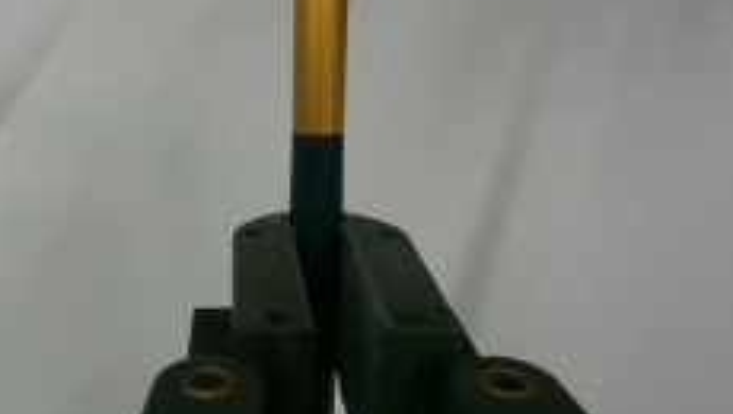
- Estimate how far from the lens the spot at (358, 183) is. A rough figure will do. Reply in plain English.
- Roughly 8 inches.
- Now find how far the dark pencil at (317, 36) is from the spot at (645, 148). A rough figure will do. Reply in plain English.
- Approximately 6 inches.
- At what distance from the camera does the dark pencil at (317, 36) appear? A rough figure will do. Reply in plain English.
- That's 3 inches.
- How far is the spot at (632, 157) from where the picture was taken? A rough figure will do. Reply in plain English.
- Roughly 8 inches from the viewpoint.
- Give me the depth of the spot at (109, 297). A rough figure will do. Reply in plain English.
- Depth: 7 inches.
